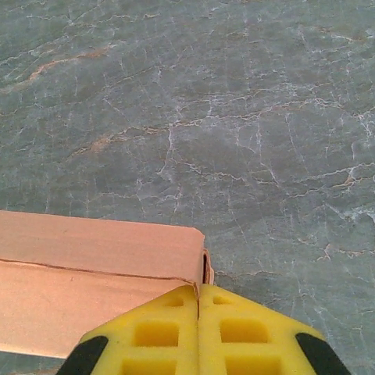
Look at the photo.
[request] Is the paper box at x=63, y=266 positioned to the left or right of the gripper in this frame?
[reply] Left.
